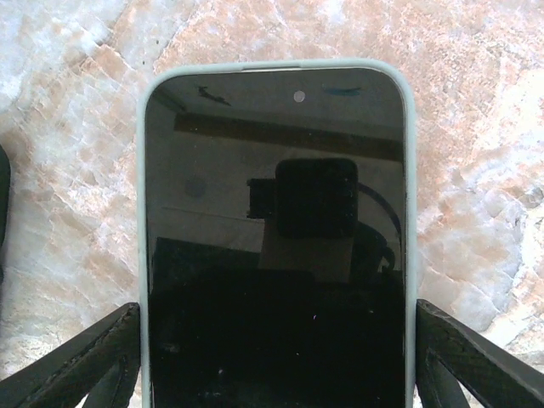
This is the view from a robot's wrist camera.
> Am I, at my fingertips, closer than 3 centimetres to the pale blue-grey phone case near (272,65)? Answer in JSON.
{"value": false}
